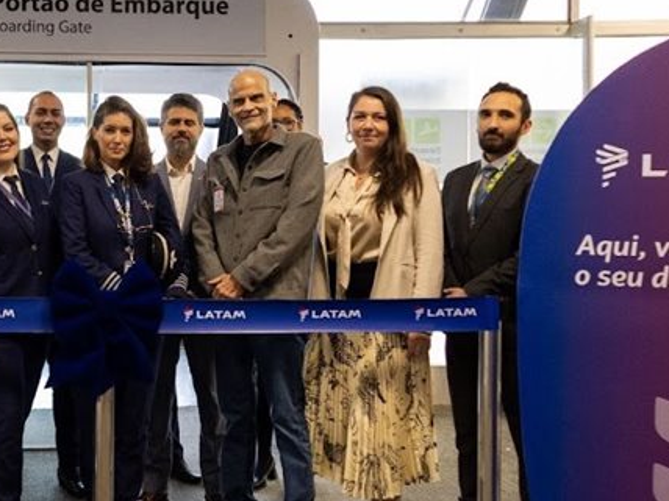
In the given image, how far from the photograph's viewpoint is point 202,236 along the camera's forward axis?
3289mm

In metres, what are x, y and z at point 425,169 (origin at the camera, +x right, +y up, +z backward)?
(0.29, 0.28, -3.18)

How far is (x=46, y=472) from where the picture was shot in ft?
13.4

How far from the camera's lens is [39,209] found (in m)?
3.11

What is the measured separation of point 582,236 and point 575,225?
0.04 meters

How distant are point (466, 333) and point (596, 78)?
4.06 meters

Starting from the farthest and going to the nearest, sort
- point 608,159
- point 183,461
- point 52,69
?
point 52,69, point 183,461, point 608,159

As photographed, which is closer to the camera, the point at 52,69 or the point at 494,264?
the point at 494,264

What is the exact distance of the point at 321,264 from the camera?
129 inches

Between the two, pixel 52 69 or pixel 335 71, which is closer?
pixel 52 69

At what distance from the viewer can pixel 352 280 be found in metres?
3.28

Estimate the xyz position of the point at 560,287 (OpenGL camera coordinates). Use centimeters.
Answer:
(65, -11, -295)

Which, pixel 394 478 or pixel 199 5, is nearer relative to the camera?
pixel 394 478

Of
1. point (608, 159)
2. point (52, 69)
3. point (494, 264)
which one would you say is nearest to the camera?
point (608, 159)

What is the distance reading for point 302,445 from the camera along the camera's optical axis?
317 cm

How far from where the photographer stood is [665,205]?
9.38ft

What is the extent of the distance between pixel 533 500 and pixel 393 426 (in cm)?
48

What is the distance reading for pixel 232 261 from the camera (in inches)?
127

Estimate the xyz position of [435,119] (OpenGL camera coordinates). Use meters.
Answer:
(0.69, 0.99, -6.89)

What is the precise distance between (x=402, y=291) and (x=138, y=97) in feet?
9.58

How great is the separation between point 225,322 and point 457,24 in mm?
4470

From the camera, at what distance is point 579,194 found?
2903 mm

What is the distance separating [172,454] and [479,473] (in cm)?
154
